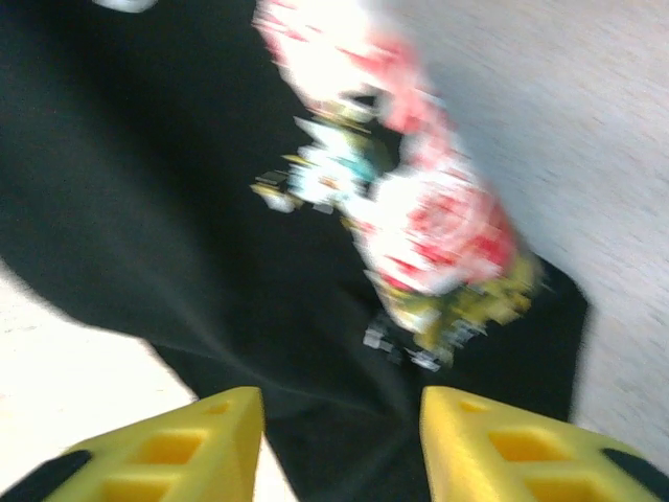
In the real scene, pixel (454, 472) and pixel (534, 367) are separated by 22 centimetres, point to point.
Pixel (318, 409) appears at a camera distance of 27 centimetres.
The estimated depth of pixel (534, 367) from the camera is 25 centimetres.
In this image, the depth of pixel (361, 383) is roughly 26 centimetres.
